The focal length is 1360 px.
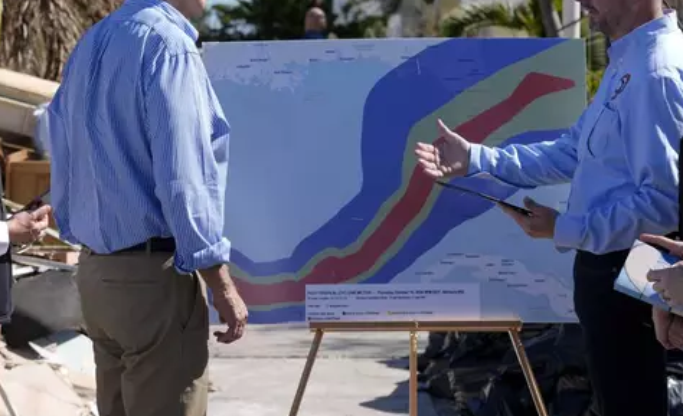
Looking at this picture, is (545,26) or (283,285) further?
(545,26)

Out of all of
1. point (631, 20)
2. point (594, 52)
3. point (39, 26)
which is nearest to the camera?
point (631, 20)

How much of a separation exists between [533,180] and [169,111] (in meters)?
1.67

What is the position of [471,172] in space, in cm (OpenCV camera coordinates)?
(44, -12, 464)

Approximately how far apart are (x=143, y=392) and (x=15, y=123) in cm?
759

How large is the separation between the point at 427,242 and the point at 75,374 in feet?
7.80

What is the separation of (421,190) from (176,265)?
1.66 meters

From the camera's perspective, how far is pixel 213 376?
26.9ft

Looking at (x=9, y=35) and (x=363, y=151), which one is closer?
(x=363, y=151)

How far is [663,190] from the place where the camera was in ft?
12.7

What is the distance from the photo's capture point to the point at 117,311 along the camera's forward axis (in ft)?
11.6

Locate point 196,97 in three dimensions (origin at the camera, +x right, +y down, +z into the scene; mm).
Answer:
(-370, -284, 3477)

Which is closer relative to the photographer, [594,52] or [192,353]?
[192,353]

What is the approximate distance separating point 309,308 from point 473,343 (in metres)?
2.48

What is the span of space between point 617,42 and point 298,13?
39.7 metres

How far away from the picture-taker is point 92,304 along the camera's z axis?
11.9ft

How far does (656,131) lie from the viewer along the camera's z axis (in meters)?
3.87

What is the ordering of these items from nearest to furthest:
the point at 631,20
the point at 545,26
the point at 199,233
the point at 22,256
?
1. the point at 199,233
2. the point at 631,20
3. the point at 22,256
4. the point at 545,26

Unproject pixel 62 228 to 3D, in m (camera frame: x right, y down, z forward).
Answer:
(-0.78, 0.06, 3.78)

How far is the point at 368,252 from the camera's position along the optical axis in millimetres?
4924

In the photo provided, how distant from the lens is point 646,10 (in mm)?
4110

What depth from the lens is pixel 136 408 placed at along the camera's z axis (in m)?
3.56

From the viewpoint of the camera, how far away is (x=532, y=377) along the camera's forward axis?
15.5 ft
